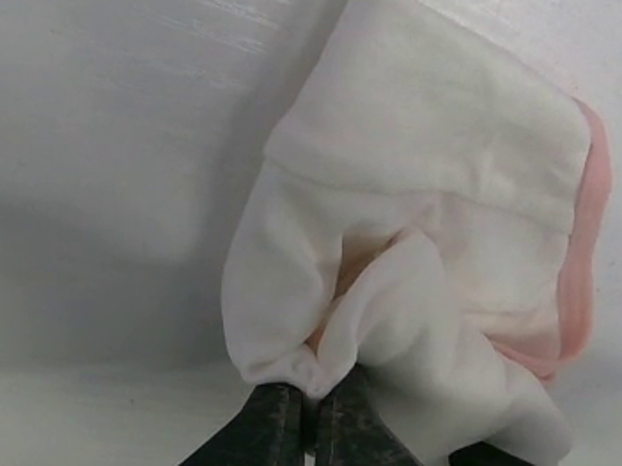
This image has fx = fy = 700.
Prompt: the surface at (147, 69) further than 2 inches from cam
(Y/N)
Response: Y

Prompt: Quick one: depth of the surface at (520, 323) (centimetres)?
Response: Approximately 16.8 centimetres.

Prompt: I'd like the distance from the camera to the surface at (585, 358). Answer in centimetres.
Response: It's roughly 20.3 centimetres from the lens.

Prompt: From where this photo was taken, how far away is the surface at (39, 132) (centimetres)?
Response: I'd say 11.1 centimetres.

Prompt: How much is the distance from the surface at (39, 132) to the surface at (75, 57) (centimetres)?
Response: I get 1.3 centimetres.

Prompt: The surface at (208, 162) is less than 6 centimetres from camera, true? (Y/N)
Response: N

